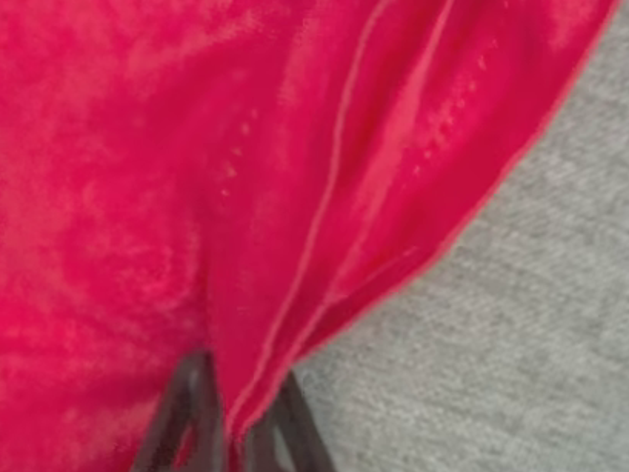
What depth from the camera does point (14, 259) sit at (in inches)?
3.78

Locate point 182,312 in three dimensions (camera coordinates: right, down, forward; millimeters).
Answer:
(-17, 10, 96)

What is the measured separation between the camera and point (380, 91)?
96mm

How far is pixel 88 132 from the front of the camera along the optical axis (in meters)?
0.10

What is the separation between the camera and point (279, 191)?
0.09m

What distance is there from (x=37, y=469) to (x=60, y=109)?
0.157ft

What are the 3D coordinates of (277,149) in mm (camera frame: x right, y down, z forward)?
(-5, -10, 93)

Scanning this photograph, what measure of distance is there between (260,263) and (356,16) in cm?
3.2

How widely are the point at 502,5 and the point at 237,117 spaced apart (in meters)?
0.04

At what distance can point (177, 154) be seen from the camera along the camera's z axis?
0.10 m

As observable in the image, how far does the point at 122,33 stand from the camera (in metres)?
0.10

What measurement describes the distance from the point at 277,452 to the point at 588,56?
2.44 inches

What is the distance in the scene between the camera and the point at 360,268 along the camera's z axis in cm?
9.8

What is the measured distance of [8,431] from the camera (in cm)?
9.4

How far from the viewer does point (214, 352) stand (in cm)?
9.3

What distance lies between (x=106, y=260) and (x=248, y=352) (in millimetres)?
23

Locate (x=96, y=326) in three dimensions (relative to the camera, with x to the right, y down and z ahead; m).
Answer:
(-0.029, 0.012, 0.096)
